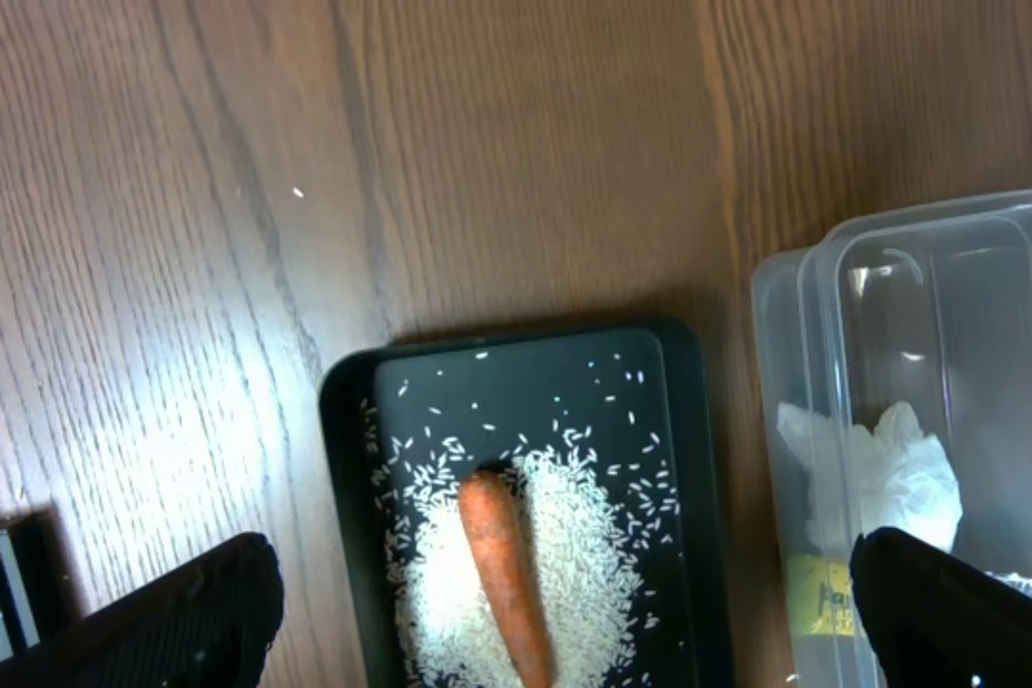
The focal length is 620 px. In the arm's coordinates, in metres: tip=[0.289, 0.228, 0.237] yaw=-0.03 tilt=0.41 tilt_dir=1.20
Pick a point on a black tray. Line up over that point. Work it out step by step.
Black tray: at (543, 379)
Going straight down, the gripper lands at: (495, 373)
Error right in the picture ≈ 0.026 m
Error up in the picture ≈ -0.003 m
Picture right, in the arm's axes = (cos(yaw), sin(yaw)) = (cos(-0.03), sin(-0.03)) = (1.000, -0.030)
Picture up, in the arm's axes = (-sin(yaw), cos(yaw)) = (0.030, 1.000)
Move = error right × picture right + error up × picture up = 0.026 × (1.000, -0.030) + (-0.003) × (0.030, 1.000) = (0.026, -0.004) m
Goal = tip + move = (0.289, 0.228) + (0.026, -0.004) = (0.315, 0.224) m
Distance to move = √(0.026² + (-0.004)²) = 0.026 m
Already lined up (within 0.02 m)? 0.026 ≥ 0.02, so no
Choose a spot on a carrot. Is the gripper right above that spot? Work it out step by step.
Carrot: at (488, 513)
Going straight down, the gripper lands at: (495, 373)
Error right in the picture ≈ -0.005 m
Error up in the picture ≈ -0.069 m
Picture right, in the arm's axes = (cos(yaw), sin(yaw)) = (cos(-0.03), sin(-0.03)) = (1.000, -0.030)
Picture up, in the arm's axes = (-sin(yaw), cos(yaw)) = (0.030, 1.000)
Move = error right × picture right + error up × picture up = -0.005 × (1.000, -0.030) + (-0.069) × (0.030, 1.000) = (-0.007, -0.069) m
Goal = tip + move = (0.289, 0.228) + (-0.007, -0.069) = (0.282, 0.159) m
Distance to move = √((-0.007)² + (-0.069)²) = 0.069 m
Lined up (within 0.02 m)? 0.069 ≥ 0.02, so no
